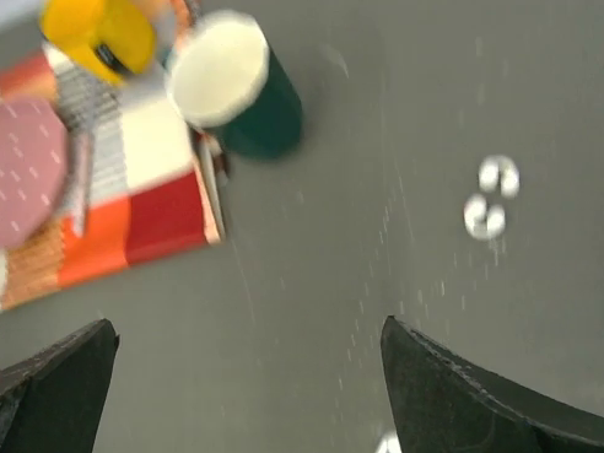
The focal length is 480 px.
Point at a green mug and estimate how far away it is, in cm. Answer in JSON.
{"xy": [231, 89], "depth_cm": 36.7}
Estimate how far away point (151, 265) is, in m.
0.48
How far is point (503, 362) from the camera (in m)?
0.34
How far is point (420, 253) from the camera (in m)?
0.38
